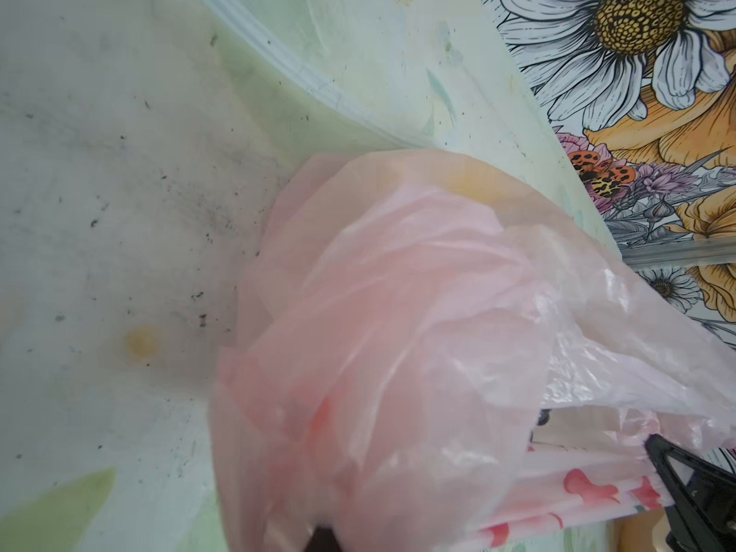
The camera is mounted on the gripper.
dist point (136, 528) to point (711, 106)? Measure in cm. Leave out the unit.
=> 75.4
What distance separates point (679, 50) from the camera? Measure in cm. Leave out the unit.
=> 40.3
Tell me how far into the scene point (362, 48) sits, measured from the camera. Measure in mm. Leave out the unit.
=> 234
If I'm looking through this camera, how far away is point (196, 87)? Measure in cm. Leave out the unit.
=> 15.2
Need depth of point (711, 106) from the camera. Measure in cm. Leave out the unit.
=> 45.2
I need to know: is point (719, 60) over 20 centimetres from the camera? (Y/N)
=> Y.
